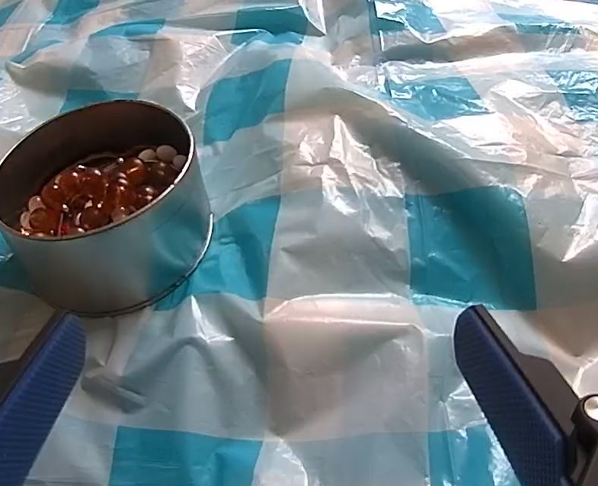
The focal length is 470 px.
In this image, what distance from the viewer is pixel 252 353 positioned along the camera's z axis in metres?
0.160

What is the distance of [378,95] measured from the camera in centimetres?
23.2

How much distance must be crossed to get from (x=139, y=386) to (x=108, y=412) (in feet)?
0.053

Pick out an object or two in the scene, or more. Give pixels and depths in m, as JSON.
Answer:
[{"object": "tin", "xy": [108, 240], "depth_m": 0.162}]

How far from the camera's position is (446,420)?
143 millimetres

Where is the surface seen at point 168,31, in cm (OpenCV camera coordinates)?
(-9.8, -15.8, 31.7)

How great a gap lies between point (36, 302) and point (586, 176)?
0.260 metres

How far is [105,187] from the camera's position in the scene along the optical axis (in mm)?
200

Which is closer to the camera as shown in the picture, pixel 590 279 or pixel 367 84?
pixel 590 279

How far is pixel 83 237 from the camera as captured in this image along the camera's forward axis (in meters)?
0.156

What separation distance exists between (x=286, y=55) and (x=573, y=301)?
0.714 feet

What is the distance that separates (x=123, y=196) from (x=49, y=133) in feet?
0.200

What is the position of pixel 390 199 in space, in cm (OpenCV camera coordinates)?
(4.0, -1.8, 20.2)

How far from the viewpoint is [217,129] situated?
0.259m

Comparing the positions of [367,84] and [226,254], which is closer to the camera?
[226,254]

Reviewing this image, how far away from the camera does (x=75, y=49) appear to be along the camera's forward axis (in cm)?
29.9

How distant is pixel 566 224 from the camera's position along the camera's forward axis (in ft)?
0.588

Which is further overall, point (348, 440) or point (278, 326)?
point (278, 326)
